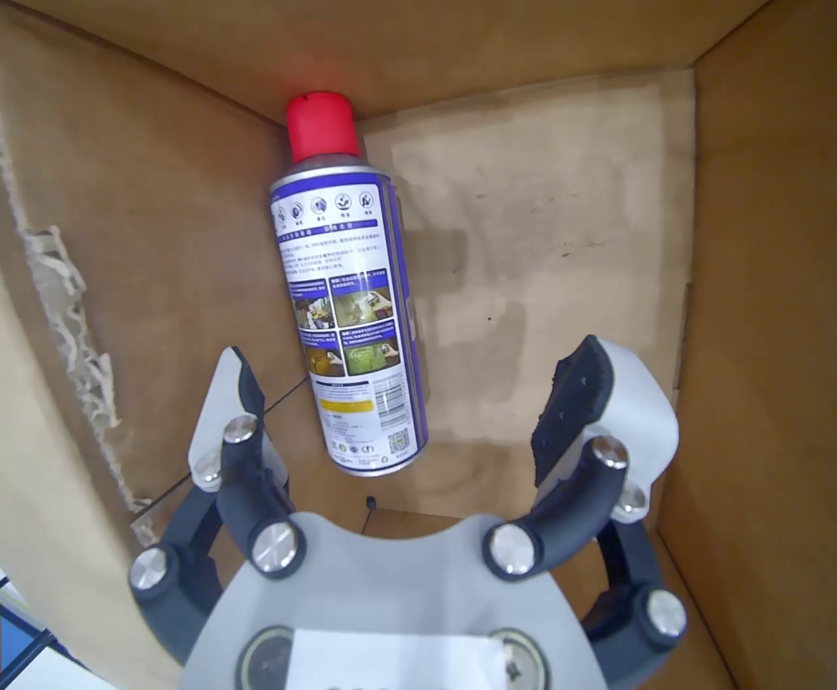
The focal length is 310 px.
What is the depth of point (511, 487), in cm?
22.8
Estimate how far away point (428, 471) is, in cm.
24.0
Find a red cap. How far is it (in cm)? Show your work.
Pixel: (324, 125)
Edge pixels: (288, 131), (354, 121)
Apparent size = sqrt((354 - 288)^2 + (131 - 121)^2) = 67 px
Actual size ≈ 3.2 cm
Distance = focal length * actual size / apparent size = 310 * 3.2 / 67 = 14.8 cm
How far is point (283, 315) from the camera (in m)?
0.168
